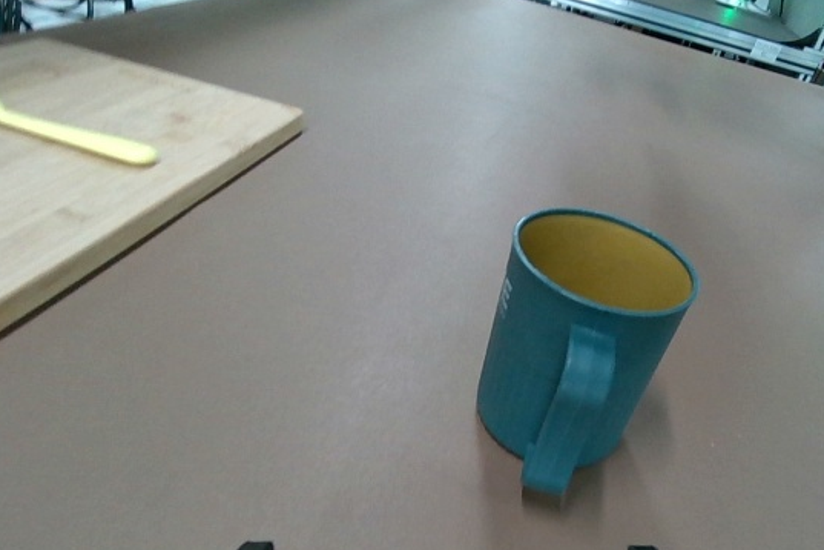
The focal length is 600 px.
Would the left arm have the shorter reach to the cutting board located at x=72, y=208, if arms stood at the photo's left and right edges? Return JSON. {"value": "yes"}
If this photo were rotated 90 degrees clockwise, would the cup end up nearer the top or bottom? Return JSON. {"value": "bottom"}
